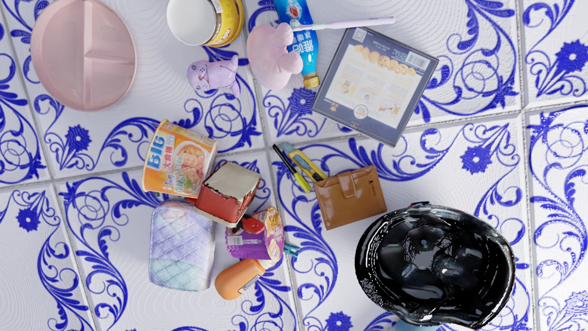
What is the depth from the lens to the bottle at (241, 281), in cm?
91.5
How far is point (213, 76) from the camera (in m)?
0.817
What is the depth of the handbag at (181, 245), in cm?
90.8
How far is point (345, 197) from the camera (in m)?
0.837
